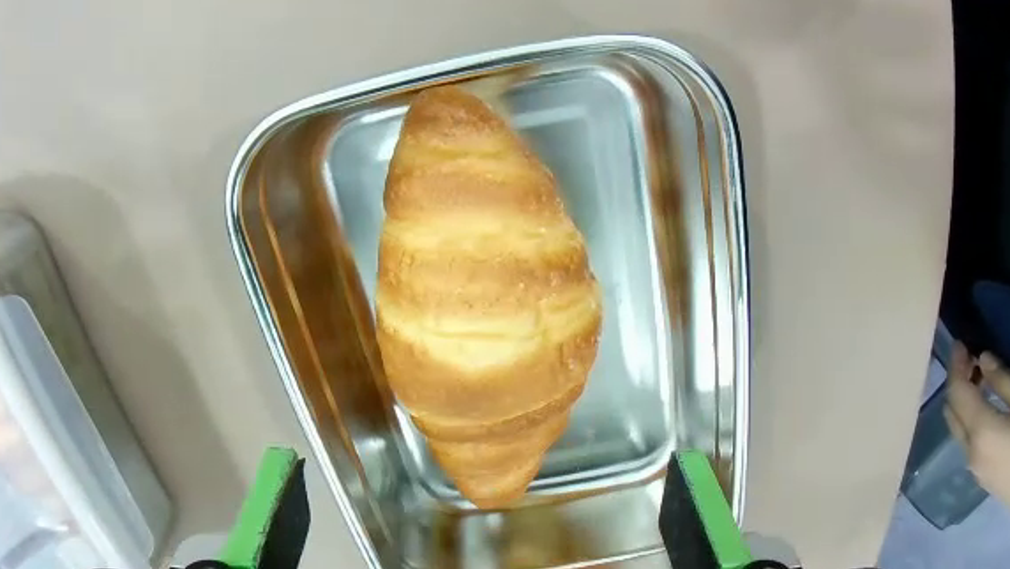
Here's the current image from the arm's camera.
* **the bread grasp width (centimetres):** 6.6
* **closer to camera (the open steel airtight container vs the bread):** bread
